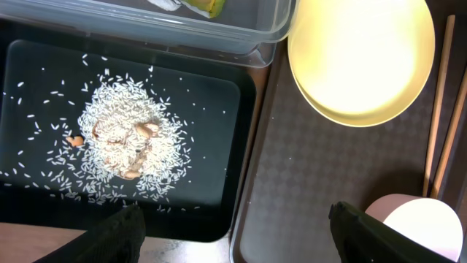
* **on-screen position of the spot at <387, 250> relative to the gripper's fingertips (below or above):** below
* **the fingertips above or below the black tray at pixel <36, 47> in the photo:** below
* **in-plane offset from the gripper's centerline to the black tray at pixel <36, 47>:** left: 20.7 cm; up: 4.3 cm
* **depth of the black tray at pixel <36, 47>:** 24.5 cm
